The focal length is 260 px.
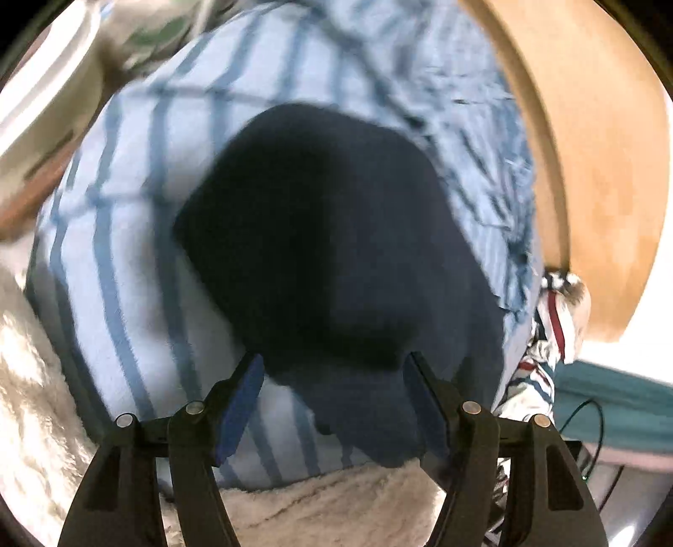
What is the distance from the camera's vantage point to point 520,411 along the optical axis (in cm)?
57.3

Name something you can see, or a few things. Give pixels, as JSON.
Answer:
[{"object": "wooden headboard", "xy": [597, 177]}, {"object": "blue-and-white striped bed sheet", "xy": [126, 261]}, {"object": "fluffy cream blanket", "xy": [336, 501]}]
